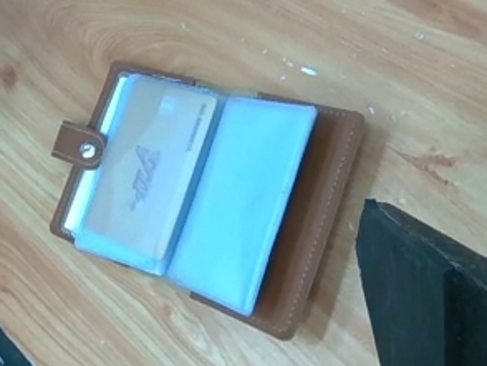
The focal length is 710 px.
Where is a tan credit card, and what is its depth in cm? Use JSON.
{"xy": [158, 133], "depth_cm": 37.0}
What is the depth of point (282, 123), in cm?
32.3
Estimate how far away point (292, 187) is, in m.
0.314
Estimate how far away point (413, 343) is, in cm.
11.3
